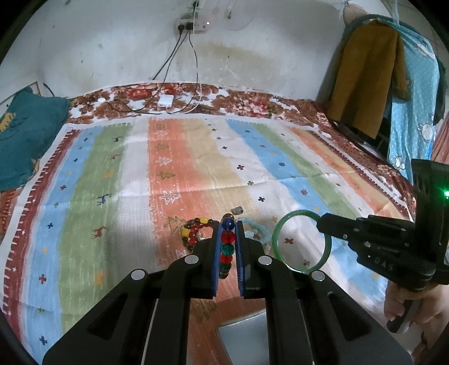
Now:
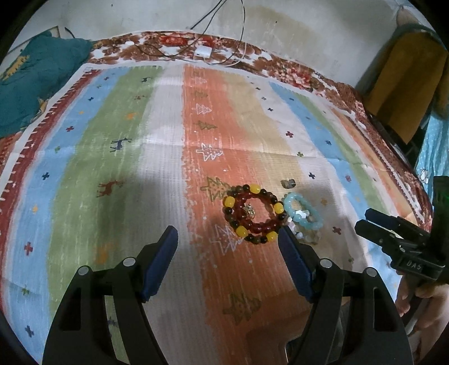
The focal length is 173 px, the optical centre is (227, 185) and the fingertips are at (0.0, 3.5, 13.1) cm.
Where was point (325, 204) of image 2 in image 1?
[276, 221]
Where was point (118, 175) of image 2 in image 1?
[105, 222]
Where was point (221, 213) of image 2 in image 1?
[180, 241]
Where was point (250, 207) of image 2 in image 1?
[200, 234]
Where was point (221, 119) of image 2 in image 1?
[179, 167]
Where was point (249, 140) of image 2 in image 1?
[202, 181]
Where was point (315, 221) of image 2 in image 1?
[263, 236]
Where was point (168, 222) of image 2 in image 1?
[142, 252]
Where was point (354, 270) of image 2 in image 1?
[302, 271]
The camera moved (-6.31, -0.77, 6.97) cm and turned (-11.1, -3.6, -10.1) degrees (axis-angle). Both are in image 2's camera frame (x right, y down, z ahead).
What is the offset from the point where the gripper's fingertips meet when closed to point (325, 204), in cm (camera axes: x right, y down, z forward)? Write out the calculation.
In image 1: (276, 221)
Lens distortion: too large to triangulate
Estimated depth ≈ 27.1 cm
Right of the camera ≈ 17.6 cm
Down from the camera ≈ 3.4 cm
Offset = (right, down, depth) - fingertips = (17.6, 3.4, 27.1) - (0.0, 3.5, 13.1) = (17.6, -0.1, 14.0) cm
Between the fingers? no
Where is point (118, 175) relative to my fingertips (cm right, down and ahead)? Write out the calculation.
In image 1: (105, 222)
Lens distortion: too large to triangulate
Estimated depth ≈ 19.4 cm
Right of the camera ≈ -14.3 cm
Down from the camera ≈ -1.3 cm
Offset = (right, down, depth) - fingertips = (-14.3, -1.3, 19.4) - (0.0, 3.5, 13.1) = (-14.3, -4.8, 6.3) cm
Between the fingers? no
